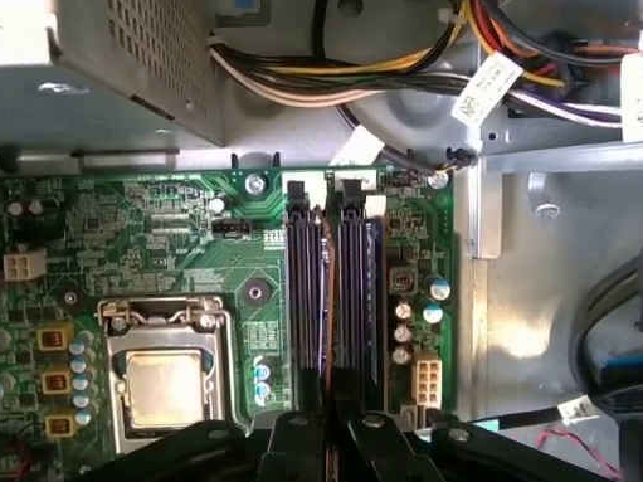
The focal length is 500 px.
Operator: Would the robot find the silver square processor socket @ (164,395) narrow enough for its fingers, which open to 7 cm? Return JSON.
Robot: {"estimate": true}
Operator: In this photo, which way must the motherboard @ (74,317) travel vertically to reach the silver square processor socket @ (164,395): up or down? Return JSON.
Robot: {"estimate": "down"}
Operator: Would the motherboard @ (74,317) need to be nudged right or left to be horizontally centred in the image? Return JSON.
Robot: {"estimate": "right"}
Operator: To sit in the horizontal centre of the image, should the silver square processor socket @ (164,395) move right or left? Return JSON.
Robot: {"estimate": "right"}
